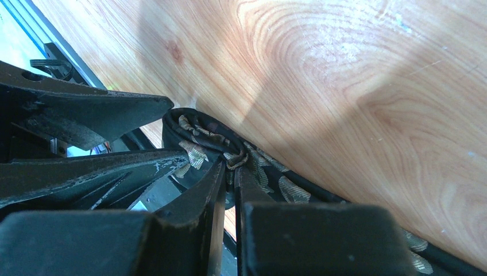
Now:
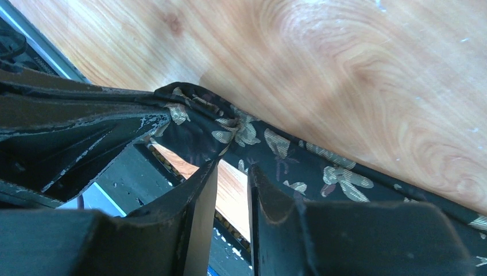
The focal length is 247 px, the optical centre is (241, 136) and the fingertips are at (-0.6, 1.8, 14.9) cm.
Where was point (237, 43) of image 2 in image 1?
[234, 72]
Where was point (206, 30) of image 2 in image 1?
[203, 58]
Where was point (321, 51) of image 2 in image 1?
[327, 84]
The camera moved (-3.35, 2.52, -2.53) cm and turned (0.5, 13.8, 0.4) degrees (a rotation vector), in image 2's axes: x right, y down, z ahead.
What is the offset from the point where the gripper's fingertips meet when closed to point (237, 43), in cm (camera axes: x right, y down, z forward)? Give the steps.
Match in image 1: (234, 72)
Lens distortion: small
With the camera's turn undone = (234, 72) rotated by (-0.5, -13.8, -0.4) degrees = (172, 72)
Shift in x = 172 - 237 = -65 px
Pixels from centre = 172 - 241 = -69 px
Depth = (focal length * move right - pixels from centre * move ahead) / shift = (247 * (-3.35) - (-69) * (-2.53)) / (-65) = (-827.45 - 174.57) / (-65) = -1002.02 / (-65) = 15.4 cm
Right of the camera = (x - centre x) * depth / focal length = (237 - 241) * 15.4 / 247 = -0.2 cm
Down from the camera = (y - centre y) * depth / focal length = (43 - 136) * 15.4 / 247 = -5.8 cm
Offset = (right, down, depth) - fingertips = (-0.2, -5.8, 15.4) - (-0.6, 1.8, 14.9) = (0.4, -7.6, 0.5) cm
Between the fingers? no
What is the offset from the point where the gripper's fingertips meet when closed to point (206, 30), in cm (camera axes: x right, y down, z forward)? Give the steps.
Match in image 1: (203, 58)
Lens distortion: small
With the camera's turn undone = (203, 58) rotated by (-0.5, -13.8, -0.4) degrees = (138, 55)
Shift in x = 138 - 206 = -68 px
Pixels from centre = 138 - 241 = -103 px
Depth = (focal length * move right - pixels from centre * move ahead) / shift = (247 * (-3.35) - (-103) * (-2.53)) / (-68) = (-827.45 - 260.59) / (-68) = -1088.04 / (-68) = 16.0 cm
Right of the camera = (x - centre x) * depth / focal length = (206 - 241) * 16.0 / 247 = -2.3 cm
Down from the camera = (y - centre y) * depth / focal length = (30 - 136) * 16.0 / 247 = -6.9 cm
Offset = (right, down, depth) - fingertips = (-2.3, -6.9, 16.0) - (-0.6, 1.8, 14.9) = (-1.7, -8.7, 1.1) cm
Between the fingers? no
